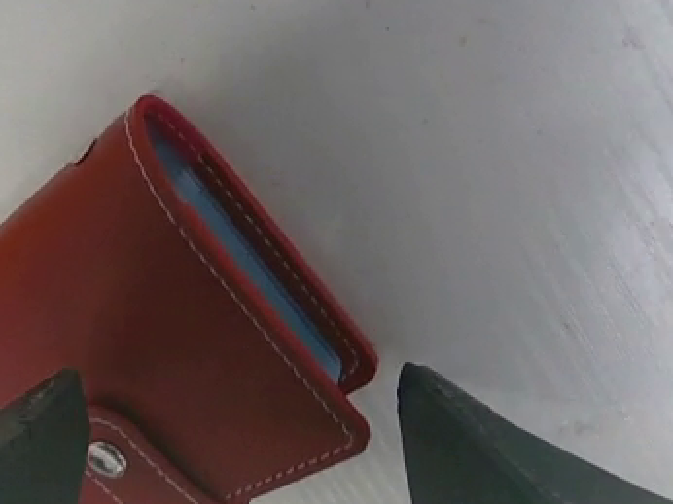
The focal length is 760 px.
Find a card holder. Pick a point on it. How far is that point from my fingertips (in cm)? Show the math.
Where the fingertips would meet: pixel (244, 384), depth ≈ 14.9 cm
Card holder: pixel (142, 275), depth ≈ 14.2 cm
Forward = object depth - fingertip depth = 14.2 - 14.9 = -0.7 cm
Right of the fingertips ≈ -1.9 cm
Down from the fingertips ≈ -2.1 cm
Distance = √(forward² + right² + down²) = √((-0.7)² + (-1.9)² + (-2.1)²) = 2.9 cm
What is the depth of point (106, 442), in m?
0.159
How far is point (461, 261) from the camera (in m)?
0.143
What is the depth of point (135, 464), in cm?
16.0
